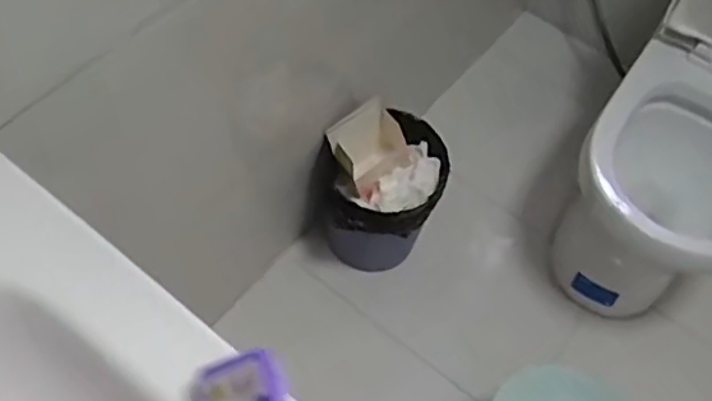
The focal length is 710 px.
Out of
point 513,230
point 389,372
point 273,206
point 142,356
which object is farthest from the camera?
point 513,230

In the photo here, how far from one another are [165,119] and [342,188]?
42.9 centimetres

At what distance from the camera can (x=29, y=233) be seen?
531 millimetres

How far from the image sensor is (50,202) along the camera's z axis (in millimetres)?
540

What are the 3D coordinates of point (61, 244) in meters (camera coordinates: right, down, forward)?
(-0.217, 0.033, 0.525)

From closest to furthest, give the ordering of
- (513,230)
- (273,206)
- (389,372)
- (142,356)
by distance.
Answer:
(142,356) < (389,372) < (273,206) < (513,230)

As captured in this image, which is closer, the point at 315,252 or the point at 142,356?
the point at 142,356

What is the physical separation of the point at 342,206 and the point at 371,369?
319 mm

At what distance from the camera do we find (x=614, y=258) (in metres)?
1.457

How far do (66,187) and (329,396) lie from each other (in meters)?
0.714

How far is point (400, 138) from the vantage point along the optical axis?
4.813ft

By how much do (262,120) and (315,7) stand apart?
0.263 metres

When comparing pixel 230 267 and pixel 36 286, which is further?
pixel 230 267

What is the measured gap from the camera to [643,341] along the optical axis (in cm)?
159.0

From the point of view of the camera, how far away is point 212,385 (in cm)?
44.3

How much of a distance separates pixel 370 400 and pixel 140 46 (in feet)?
2.795

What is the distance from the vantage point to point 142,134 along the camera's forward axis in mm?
1522

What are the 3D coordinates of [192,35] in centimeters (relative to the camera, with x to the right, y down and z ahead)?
(-34.1, -34.3, 147.7)

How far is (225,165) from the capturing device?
152.6cm

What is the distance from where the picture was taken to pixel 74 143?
150.5cm

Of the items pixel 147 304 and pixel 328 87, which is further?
pixel 328 87

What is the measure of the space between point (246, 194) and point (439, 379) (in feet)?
1.829

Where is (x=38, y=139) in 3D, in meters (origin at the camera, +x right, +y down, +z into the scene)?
(-0.660, -0.126, 1.482)
